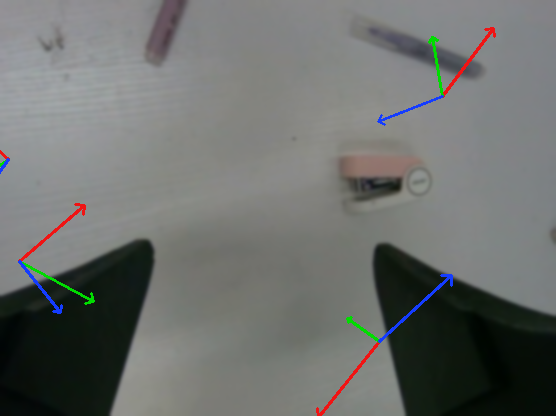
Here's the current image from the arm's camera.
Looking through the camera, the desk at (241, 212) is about 0.263 meters away.
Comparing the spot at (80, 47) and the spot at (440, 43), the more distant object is the spot at (440, 43).
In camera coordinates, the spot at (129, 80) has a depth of 0.233 meters.
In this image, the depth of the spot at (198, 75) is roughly 0.243 meters.
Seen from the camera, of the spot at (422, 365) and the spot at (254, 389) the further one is the spot at (254, 389).
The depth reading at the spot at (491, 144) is 0.312 meters.
